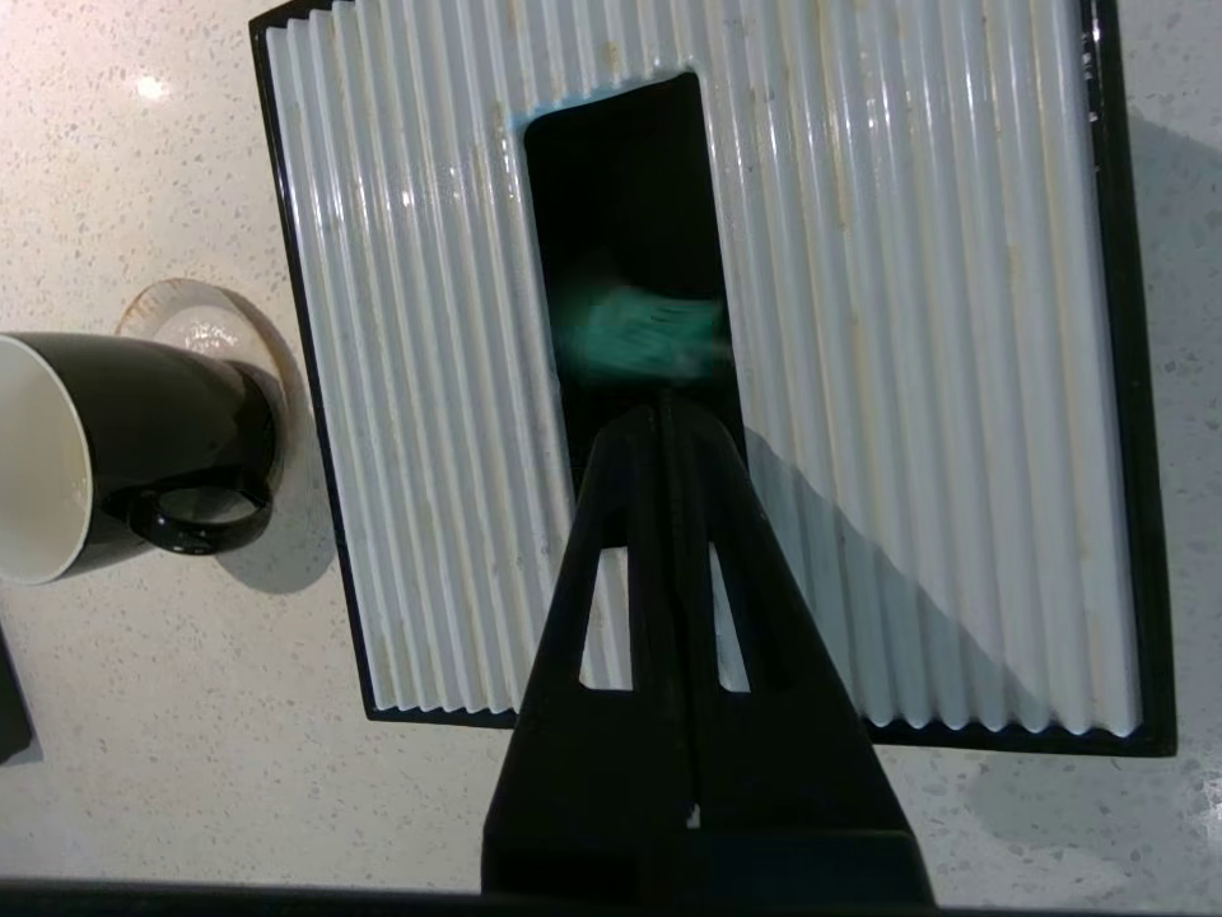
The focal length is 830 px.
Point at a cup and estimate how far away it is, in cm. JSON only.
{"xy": [99, 434], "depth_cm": 27.3}
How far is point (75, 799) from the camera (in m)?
0.465
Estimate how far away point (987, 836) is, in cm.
26.0
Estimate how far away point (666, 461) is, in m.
0.115
